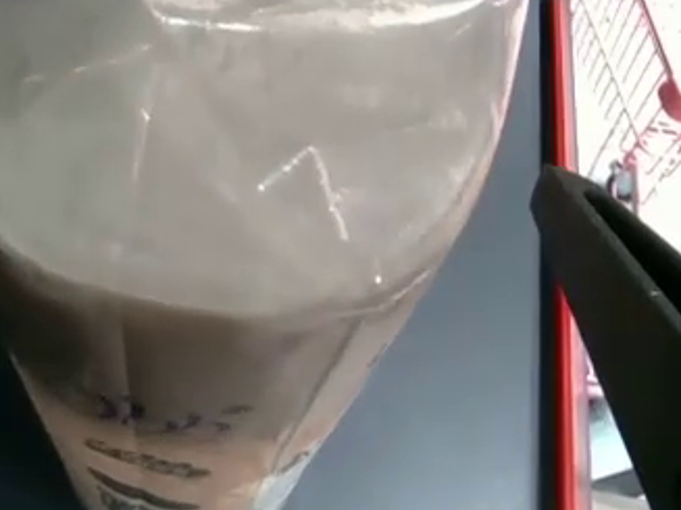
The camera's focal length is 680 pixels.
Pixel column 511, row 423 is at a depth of 27 centimetres.
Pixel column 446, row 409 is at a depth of 26 centimetres.
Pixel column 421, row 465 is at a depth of 25 centimetres.
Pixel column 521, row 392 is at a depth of 27 centimetres.
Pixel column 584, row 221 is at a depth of 12 centimetres.
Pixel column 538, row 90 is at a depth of 36 centimetres.
